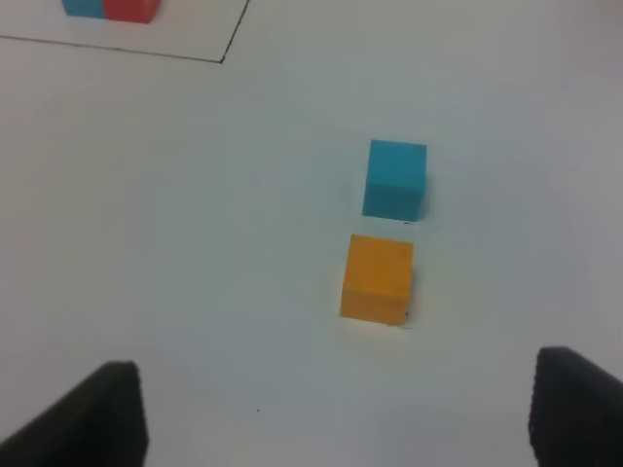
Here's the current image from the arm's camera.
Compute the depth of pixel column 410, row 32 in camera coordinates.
It's 56.8 cm away.

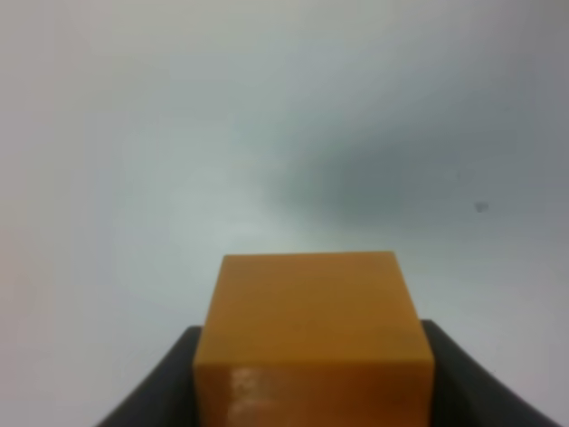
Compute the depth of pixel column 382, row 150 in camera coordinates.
It's 19.3 cm away.

